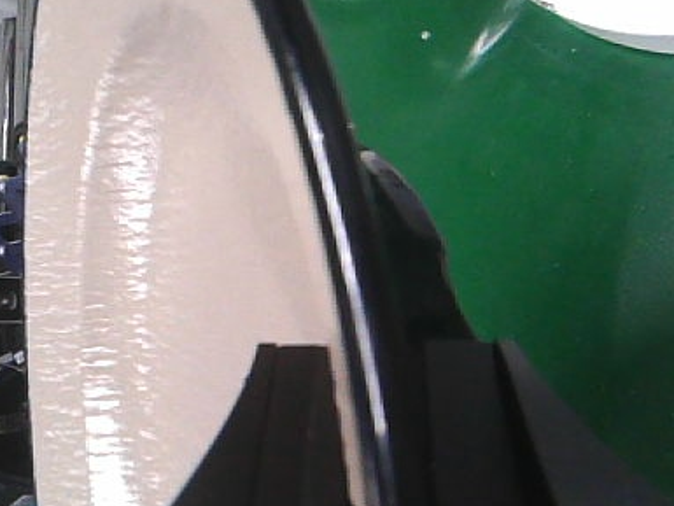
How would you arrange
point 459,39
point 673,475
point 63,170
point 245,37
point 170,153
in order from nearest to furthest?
1. point 245,37
2. point 170,153
3. point 63,170
4. point 673,475
5. point 459,39

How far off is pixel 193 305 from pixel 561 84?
406 mm

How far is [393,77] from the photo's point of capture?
2.319 feet

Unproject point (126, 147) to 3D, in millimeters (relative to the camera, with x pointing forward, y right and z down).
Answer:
(227, -54, -27)

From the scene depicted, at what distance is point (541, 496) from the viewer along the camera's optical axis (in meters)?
0.087

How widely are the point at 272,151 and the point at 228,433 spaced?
3.28 inches

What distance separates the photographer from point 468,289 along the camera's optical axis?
22.56 inches

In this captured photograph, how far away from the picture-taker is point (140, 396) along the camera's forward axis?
23.5 cm

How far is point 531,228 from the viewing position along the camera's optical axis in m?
0.551

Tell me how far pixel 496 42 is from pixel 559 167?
117mm

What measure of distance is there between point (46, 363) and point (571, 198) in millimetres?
364

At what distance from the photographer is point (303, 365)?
109 mm

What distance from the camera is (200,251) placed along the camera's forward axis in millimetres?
209

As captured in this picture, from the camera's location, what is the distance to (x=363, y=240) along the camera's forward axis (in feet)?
0.347

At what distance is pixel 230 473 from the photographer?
3.62 inches

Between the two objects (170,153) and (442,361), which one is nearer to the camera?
(442,361)

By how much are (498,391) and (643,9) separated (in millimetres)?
419

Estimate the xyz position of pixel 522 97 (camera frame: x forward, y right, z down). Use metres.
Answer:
(0.579, 0.127, -0.106)

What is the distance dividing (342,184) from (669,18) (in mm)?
404

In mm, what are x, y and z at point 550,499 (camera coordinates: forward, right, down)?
(84, 20, 23)

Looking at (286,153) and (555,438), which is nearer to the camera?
(555,438)

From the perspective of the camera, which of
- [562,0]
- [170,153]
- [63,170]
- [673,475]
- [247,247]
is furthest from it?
[562,0]

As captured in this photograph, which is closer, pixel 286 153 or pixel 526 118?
pixel 286 153
